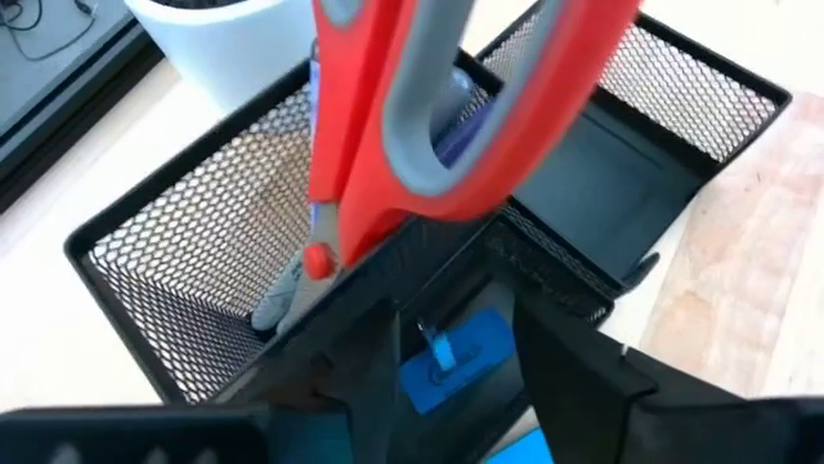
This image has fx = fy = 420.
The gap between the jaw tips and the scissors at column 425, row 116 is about 5.4cm.
